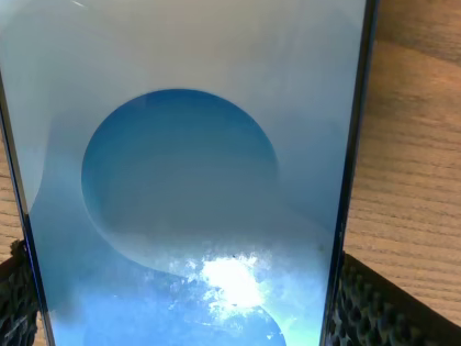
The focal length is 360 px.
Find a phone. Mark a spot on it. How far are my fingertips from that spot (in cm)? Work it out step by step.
Where the fingertips would meet: pixel (183, 275), depth ≈ 9.5 cm
Phone: pixel (178, 58), depth ≈ 6.9 cm
Ahead = object depth − fingertip depth = 6.9 − 9.5 = -2.6 cm
Right of the fingertips ≈ -0.1 cm
Down from the fingertips ≈ -5.1 cm
Distance = √(ahead² + right² + down²) = √((-2.6)² + (-0.1)² + (-5.1)²) = 5.7 cm
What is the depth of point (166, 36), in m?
0.07
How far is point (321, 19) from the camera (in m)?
0.07
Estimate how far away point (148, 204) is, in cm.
8.0
